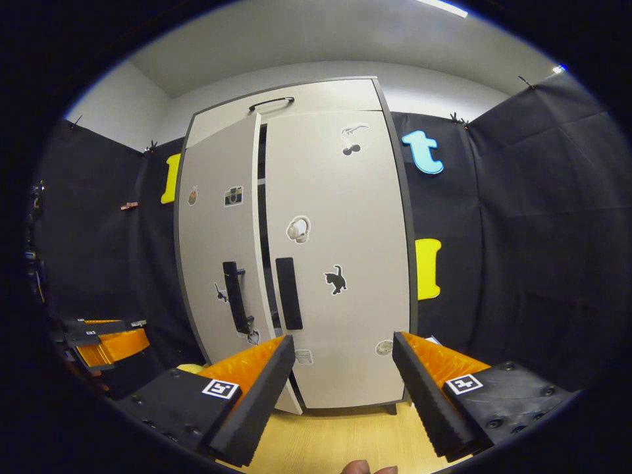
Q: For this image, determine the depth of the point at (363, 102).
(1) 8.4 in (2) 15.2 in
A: 2
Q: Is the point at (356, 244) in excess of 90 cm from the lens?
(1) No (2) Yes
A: 1
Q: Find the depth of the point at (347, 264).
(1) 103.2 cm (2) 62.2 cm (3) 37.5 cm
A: 3
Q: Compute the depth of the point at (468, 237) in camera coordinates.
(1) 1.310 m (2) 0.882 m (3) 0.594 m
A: 2
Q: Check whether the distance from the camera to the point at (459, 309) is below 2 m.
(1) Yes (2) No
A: 1
